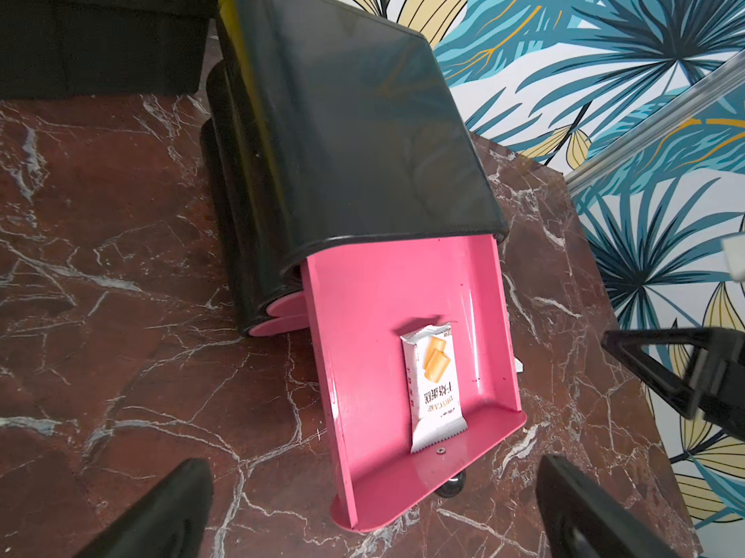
Longest visible extent of the packet at (430, 357)?
A: 132 mm
B: 207 mm
C: 53 mm
D: 84 mm
D
